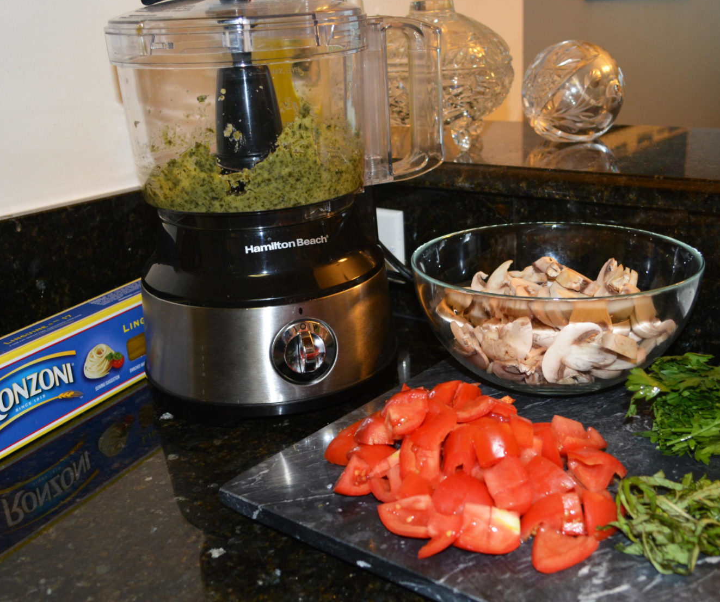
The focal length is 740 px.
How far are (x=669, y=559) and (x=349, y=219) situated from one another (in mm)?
460

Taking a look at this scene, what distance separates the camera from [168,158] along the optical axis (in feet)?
2.64

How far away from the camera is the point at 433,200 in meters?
1.07

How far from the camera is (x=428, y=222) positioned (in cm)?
109

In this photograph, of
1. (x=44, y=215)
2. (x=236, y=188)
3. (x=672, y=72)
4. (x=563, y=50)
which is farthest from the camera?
(x=672, y=72)

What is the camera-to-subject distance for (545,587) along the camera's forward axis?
1.81 feet

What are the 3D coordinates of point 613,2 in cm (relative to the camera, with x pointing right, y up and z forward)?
(92, 109, 268)

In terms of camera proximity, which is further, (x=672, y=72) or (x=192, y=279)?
(x=672, y=72)

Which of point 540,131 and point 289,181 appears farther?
point 540,131

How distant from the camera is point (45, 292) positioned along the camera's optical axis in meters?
0.91

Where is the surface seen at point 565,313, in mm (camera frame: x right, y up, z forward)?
(203, -12, 728)

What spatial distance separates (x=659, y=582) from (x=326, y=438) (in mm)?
348

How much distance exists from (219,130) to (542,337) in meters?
0.39

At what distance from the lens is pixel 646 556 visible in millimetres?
560

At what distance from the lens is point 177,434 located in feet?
2.75

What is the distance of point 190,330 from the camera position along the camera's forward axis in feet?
2.54

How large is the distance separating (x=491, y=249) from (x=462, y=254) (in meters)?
0.04

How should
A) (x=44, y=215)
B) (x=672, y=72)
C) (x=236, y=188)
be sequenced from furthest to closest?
(x=672, y=72)
(x=44, y=215)
(x=236, y=188)

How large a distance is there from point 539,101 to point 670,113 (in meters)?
2.41

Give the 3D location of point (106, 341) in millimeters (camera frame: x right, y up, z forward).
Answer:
(-304, -48, 885)

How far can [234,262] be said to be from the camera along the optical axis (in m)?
0.76

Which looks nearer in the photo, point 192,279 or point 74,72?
point 192,279

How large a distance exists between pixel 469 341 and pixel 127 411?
1.38 ft
